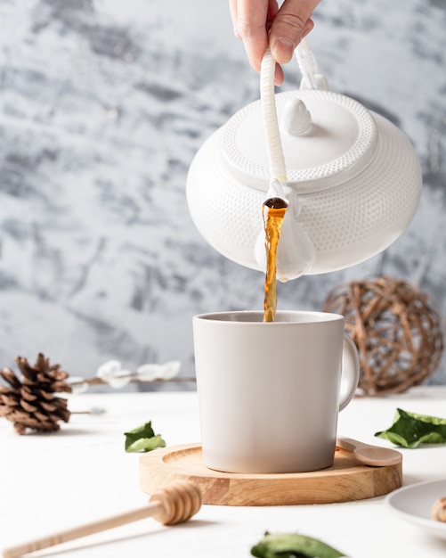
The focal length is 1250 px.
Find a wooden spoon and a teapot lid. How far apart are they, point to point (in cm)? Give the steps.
Wooden spoon: pixel (370, 453), depth ≈ 73.9 cm
Teapot lid: pixel (305, 141), depth ≈ 80.7 cm
Difference across the image ≈ 19.4 cm
Depth difference = 80.7 − 73.9 = 6.8 cm
Straight-line distance = √(difference across the image² + depth difference²) = √(19.4² + 6.8²) = 20.6 cm
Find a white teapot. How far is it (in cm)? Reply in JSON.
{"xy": [307, 172], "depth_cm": 78.9}
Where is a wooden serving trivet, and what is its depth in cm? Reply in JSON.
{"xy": [268, 485], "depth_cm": 69.6}
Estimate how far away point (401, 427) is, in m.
0.89
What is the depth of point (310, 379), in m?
0.72
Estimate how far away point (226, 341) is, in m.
0.72
